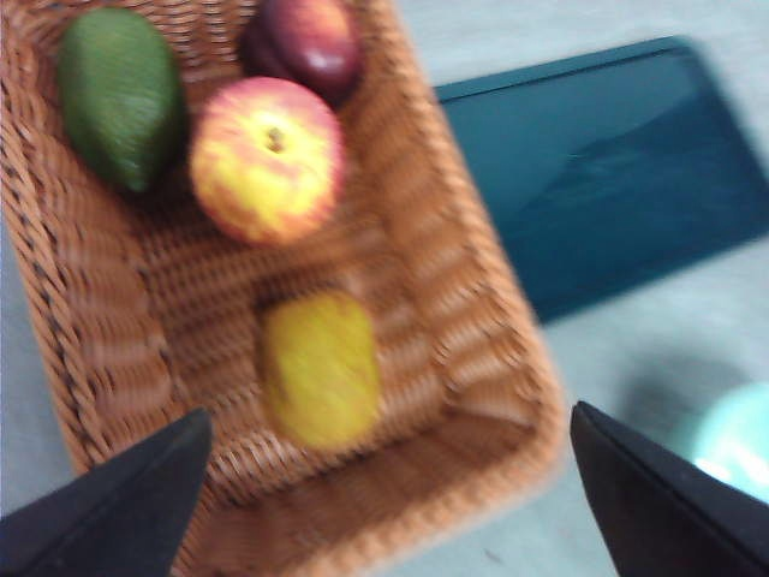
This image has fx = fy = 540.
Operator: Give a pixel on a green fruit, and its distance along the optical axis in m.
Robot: column 119, row 97, 0.239 m
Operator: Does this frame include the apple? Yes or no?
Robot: Yes.
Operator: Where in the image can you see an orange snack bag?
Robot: The camera can't see the orange snack bag from here.
